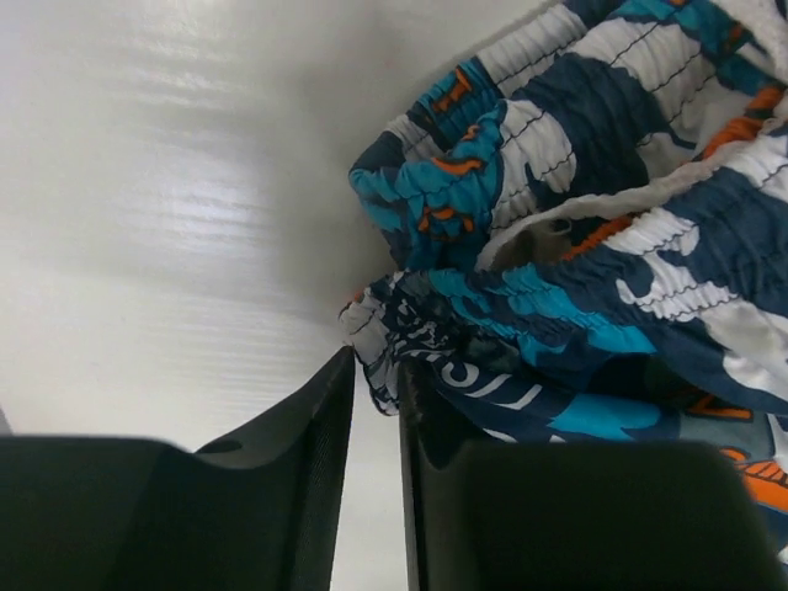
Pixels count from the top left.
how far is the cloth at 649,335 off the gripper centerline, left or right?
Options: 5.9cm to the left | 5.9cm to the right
5.9cm to the right
